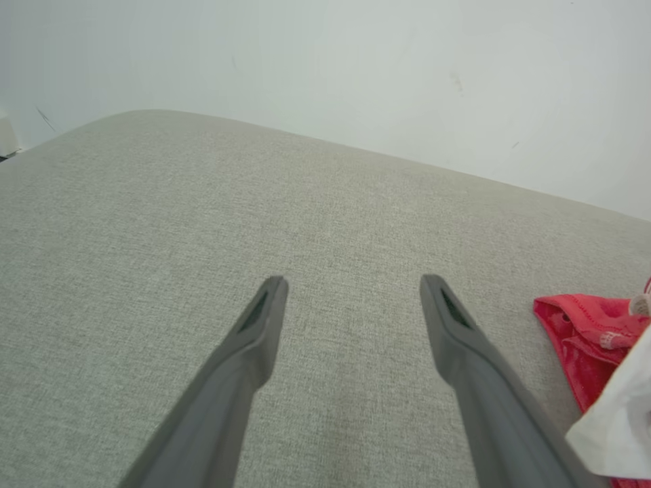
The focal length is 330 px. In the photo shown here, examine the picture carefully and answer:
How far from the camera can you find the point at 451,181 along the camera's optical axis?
368 millimetres

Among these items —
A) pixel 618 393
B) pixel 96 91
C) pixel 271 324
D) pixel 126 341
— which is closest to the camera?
pixel 271 324

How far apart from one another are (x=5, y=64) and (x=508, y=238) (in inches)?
39.77

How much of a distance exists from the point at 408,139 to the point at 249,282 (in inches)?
22.09

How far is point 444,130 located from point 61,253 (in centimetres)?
63.6

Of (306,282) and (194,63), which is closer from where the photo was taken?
(306,282)

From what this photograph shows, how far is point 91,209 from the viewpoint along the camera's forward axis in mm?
244

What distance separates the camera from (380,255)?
0.241m

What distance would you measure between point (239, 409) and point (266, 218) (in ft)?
0.644

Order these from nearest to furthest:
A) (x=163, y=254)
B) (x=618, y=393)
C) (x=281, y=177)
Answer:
(x=618, y=393)
(x=163, y=254)
(x=281, y=177)

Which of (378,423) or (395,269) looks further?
(395,269)

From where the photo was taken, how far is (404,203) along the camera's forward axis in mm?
307

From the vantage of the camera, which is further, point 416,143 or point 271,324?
point 416,143

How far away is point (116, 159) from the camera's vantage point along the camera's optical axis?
0.310 meters

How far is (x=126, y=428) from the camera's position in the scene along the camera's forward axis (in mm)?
150

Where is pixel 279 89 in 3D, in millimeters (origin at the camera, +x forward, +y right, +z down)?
(645, -90, -301)

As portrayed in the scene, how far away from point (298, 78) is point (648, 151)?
2.362 feet

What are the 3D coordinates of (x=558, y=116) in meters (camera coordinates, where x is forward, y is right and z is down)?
(0.601, 0.448, -0.245)

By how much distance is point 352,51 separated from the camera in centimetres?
58.2

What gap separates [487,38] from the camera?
540mm

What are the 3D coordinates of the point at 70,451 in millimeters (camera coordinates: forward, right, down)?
(142, -107, 87)

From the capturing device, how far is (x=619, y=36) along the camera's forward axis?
1.670 feet

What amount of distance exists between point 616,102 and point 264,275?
74.3 centimetres
